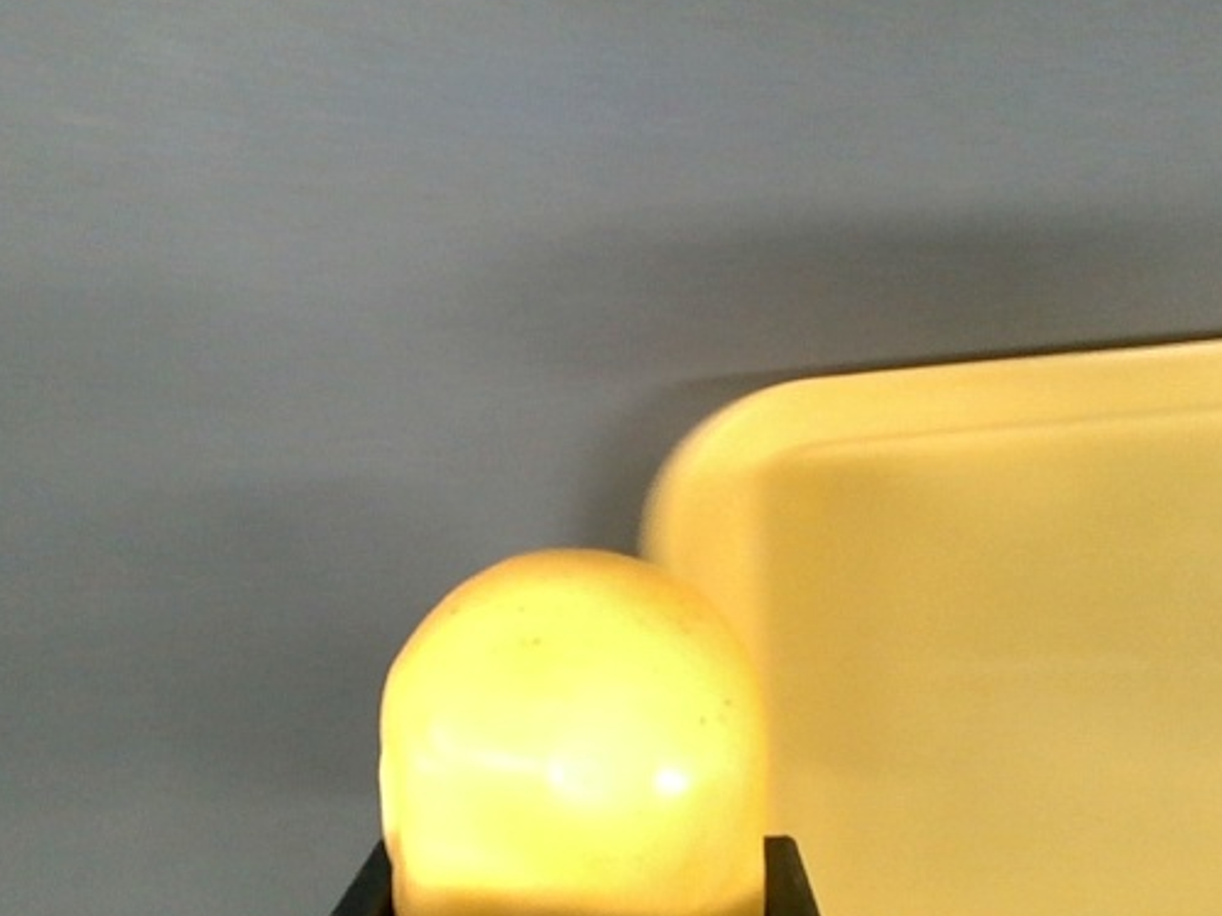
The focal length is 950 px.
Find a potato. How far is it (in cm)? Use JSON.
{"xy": [569, 777], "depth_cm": 11.9}
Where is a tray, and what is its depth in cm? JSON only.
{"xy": [1083, 704], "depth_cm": 25.6}
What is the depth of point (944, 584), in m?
0.239
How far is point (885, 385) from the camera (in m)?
0.203
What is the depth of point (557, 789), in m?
0.119
